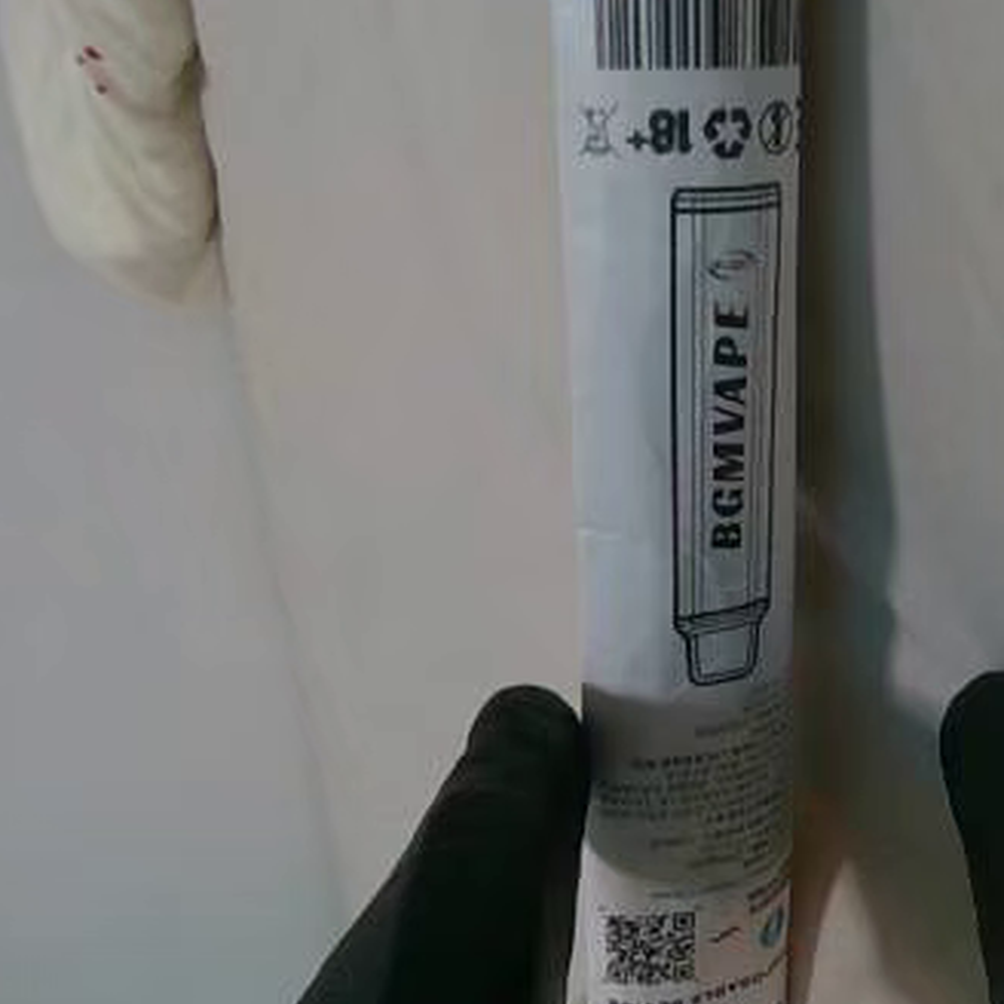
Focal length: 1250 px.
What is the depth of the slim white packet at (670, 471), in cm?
10.0
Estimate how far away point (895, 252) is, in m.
0.091
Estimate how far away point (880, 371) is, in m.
0.095
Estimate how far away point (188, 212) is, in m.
0.581
